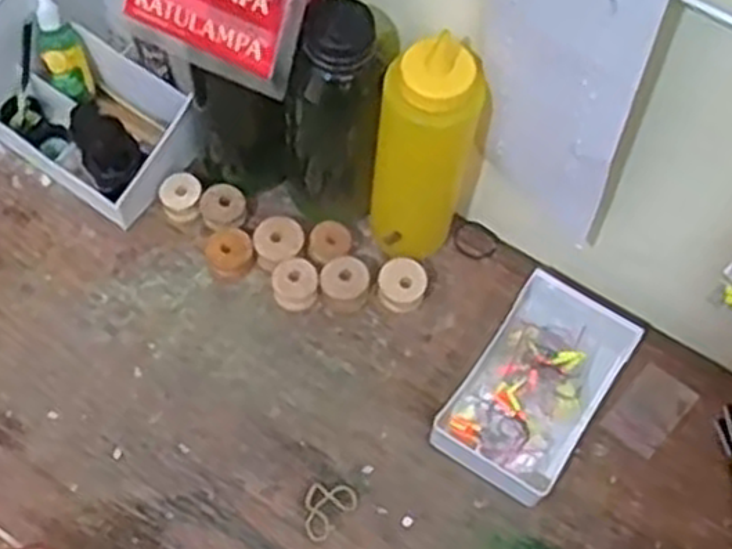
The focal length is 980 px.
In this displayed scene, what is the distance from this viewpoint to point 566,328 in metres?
0.681

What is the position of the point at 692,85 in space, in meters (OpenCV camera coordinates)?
(0.168, -0.097, 0.514)

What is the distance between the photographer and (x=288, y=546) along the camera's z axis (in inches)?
24.31

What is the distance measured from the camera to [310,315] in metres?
0.689

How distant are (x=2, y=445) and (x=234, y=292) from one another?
0.188 m

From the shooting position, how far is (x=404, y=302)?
67.8 cm

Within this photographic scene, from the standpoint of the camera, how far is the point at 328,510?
628 millimetres

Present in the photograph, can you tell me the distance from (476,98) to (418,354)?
0.192 metres

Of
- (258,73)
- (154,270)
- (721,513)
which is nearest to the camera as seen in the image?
(258,73)

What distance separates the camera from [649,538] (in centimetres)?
62.8

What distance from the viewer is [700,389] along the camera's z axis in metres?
0.681

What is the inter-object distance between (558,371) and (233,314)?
0.227 metres

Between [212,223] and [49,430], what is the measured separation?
0.183 m

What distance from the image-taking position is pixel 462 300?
2.307 feet

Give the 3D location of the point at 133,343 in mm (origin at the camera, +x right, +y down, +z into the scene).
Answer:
(-161, 48, 675)

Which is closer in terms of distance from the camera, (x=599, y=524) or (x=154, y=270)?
(x=599, y=524)

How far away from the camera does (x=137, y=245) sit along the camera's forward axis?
707 mm

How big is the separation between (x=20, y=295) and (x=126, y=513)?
17.6 centimetres

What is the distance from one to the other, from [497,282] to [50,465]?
1.092 feet

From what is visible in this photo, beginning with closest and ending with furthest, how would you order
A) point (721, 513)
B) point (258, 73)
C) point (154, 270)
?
point (258, 73)
point (721, 513)
point (154, 270)

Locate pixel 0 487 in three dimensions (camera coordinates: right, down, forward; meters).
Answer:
(-0.239, 0.139, 0.631)

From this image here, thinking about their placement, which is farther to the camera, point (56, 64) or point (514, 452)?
point (56, 64)
